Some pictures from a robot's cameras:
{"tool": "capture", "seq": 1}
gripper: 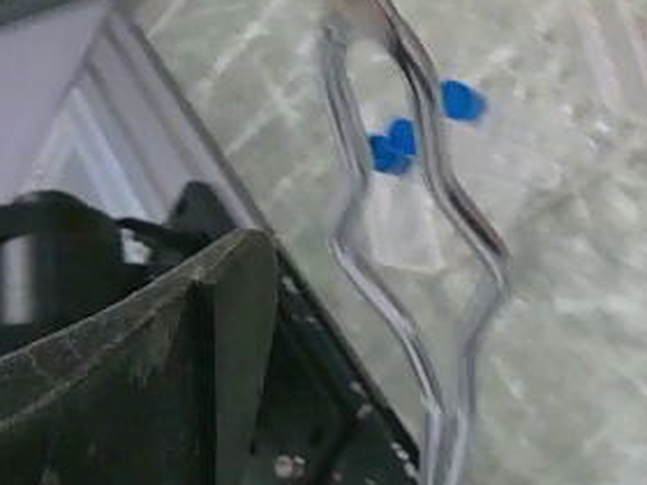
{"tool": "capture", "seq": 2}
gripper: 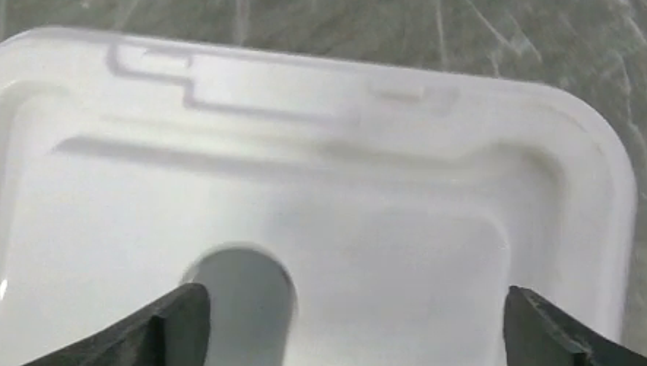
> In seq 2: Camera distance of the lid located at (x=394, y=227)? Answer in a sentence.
The depth is 17.4 cm.
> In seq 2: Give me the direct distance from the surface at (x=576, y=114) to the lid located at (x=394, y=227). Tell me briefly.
Roughly 6.1 cm in a straight line.
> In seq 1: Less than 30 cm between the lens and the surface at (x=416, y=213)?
nope
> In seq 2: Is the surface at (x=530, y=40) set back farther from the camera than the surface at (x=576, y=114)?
yep
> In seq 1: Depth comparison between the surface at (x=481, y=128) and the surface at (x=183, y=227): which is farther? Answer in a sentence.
It would be the surface at (x=183, y=227).
